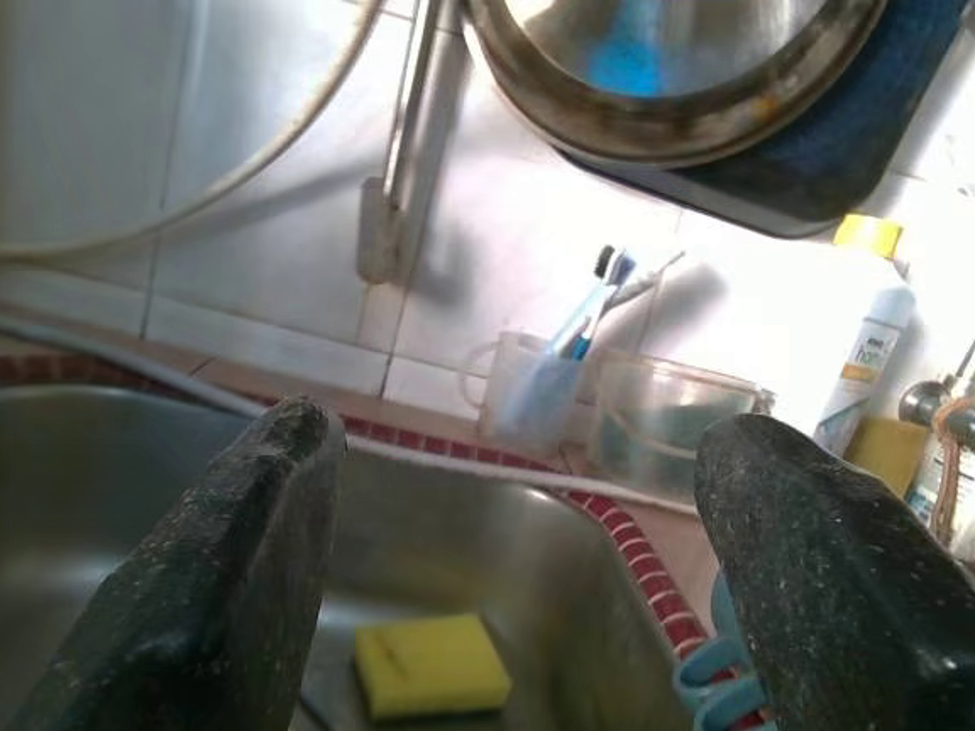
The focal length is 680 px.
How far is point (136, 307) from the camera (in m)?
0.521
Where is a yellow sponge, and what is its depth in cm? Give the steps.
Location: (420, 667)
Edges: (361, 675), (499, 659)
Span in the image = sqrt((499 - 361)^2 + (675 - 659)^2) = 139 px
Real span ≈ 9.5 cm
Depth = focal length * real span / span in the image = 680 * 9.5 / 139 = 46.5 cm
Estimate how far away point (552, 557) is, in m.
0.471
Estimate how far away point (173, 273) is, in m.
0.516
